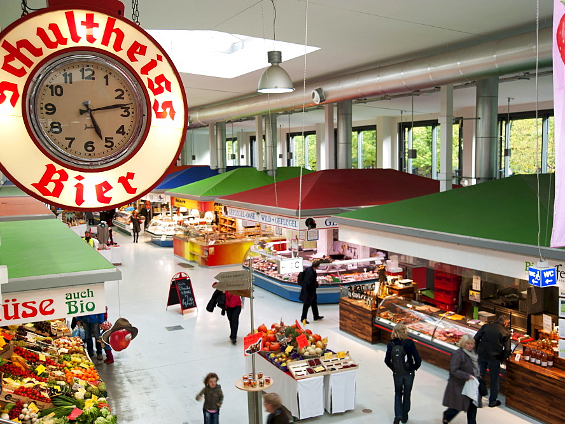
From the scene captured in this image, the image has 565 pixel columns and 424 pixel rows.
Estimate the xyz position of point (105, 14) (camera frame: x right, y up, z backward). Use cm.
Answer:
(-86, 96, -256)

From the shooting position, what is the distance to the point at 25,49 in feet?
7.81

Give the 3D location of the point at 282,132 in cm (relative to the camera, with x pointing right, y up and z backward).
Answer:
(2, 474, -3131)

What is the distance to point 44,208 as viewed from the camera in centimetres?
1037

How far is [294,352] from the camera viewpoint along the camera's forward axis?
800cm

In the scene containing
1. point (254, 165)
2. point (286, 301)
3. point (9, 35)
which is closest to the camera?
point (9, 35)

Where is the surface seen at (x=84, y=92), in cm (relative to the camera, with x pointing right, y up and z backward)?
(-94, 57, -251)

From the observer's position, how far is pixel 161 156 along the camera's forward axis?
268 cm

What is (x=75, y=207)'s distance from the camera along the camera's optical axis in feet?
8.17

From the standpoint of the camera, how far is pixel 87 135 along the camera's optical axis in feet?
8.24

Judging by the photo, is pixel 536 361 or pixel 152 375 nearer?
pixel 536 361

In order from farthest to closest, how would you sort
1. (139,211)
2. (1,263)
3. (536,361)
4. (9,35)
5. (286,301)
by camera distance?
(139,211) → (286,301) → (536,361) → (1,263) → (9,35)

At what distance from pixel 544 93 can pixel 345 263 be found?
25.3 feet

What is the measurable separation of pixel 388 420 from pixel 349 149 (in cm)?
821

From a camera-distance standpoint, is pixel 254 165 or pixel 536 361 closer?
pixel 536 361

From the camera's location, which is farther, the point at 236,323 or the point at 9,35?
the point at 236,323

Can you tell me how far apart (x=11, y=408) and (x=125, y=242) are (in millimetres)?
19523

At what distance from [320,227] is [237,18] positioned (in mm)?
4963

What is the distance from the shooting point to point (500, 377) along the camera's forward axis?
8.10 metres

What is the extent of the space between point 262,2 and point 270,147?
1012 cm

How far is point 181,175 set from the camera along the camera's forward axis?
22.5 metres

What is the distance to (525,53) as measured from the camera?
7.60 meters

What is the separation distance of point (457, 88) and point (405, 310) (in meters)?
6.39
